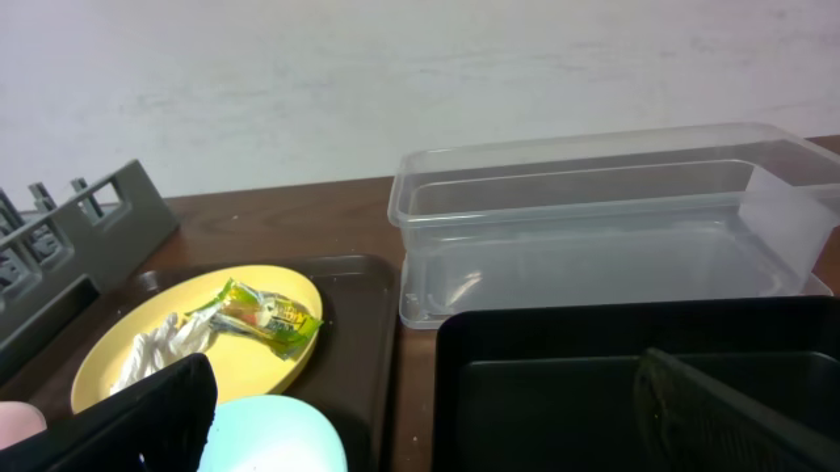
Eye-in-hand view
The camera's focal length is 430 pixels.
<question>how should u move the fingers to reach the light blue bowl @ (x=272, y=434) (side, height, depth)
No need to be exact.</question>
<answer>8 centimeters left, 14 centimeters down and 10 centimeters forward to get there.</answer>
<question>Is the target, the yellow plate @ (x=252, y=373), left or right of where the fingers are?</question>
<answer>Left!</answer>
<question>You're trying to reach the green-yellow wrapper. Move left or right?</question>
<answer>I'm going with left.</answer>
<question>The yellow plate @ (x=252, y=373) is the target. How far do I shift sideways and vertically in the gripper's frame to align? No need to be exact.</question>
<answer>To line the gripper up with the yellow plate @ (x=252, y=373) in its own frame, it should move 12 centimeters left and 15 centimeters down.</answer>
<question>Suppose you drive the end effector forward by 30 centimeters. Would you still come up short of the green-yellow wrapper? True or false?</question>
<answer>false</answer>
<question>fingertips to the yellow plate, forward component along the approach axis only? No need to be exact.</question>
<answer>17 centimeters along the approach axis.</answer>
